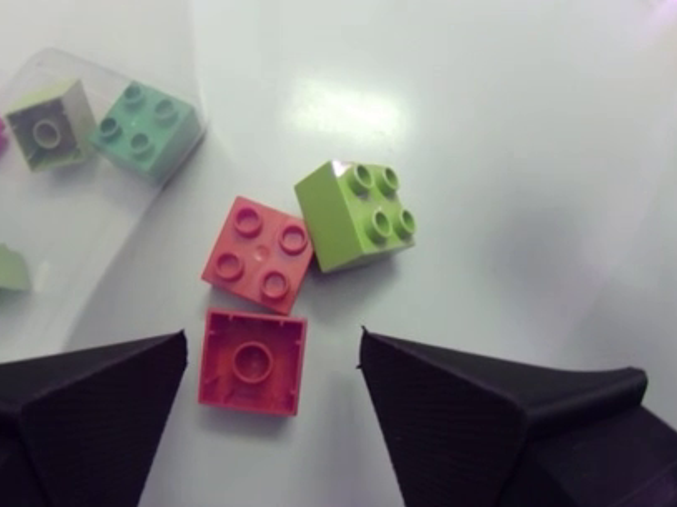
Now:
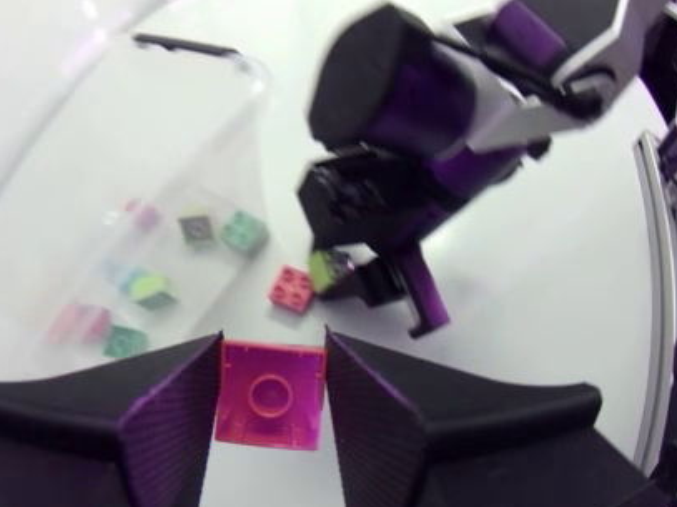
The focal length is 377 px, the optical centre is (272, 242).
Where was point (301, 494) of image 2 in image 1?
out of view
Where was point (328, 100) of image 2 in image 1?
out of view
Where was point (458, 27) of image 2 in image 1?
out of view
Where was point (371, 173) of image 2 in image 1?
out of view
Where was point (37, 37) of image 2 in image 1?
out of view
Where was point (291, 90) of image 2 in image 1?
out of view
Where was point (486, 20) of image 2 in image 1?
out of view
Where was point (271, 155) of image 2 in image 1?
out of view
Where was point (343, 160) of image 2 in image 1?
out of view
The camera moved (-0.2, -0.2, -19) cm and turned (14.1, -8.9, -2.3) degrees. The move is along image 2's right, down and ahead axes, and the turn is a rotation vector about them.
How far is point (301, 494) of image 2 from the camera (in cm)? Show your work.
Match in image 1: out of view, so can't triangulate
Depth by eye ≈ 24.7 cm
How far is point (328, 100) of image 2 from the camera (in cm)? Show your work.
Match in image 1: out of view, so can't triangulate
Depth by eye ≈ 16.1 cm
